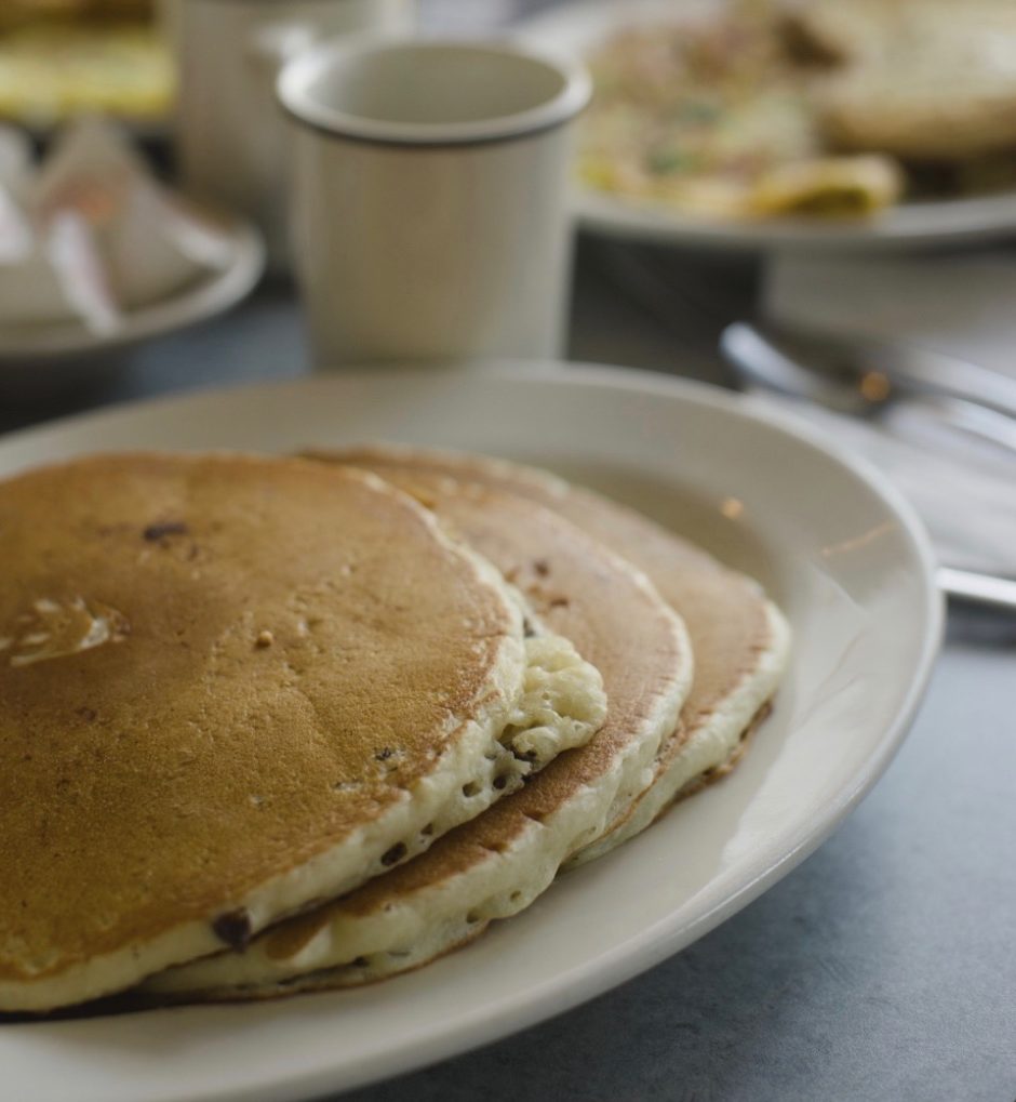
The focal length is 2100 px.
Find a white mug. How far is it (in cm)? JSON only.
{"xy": [431, 197], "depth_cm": 53.3}
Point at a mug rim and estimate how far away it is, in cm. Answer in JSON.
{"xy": [428, 130], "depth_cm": 52.8}
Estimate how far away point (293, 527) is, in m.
0.448
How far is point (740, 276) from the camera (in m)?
0.673
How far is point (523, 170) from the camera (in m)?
0.538
